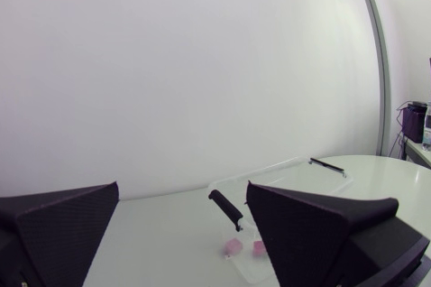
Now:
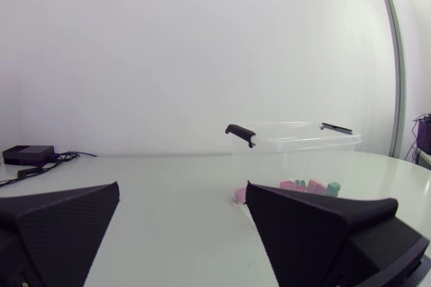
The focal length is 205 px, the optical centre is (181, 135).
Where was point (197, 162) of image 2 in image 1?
[182, 201]
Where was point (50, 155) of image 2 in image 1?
hidden
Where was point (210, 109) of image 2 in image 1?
[188, 143]
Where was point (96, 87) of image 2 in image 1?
[64, 136]
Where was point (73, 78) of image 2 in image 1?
[39, 127]
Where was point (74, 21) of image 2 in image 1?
[29, 63]
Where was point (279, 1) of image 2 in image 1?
[251, 10]
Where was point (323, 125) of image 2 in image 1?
[311, 161]
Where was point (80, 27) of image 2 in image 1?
[37, 70]
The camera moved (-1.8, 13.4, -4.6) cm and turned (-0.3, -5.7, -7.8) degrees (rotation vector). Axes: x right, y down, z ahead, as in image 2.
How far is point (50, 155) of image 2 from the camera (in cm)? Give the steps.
Match in image 1: hidden, so can't triangulate
Depth by eye ≈ 71.5 cm
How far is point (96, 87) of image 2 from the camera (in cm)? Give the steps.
Match in image 1: (64, 136)
Lens distortion: too large to triangulate
Depth by eye ≈ 74.4 cm
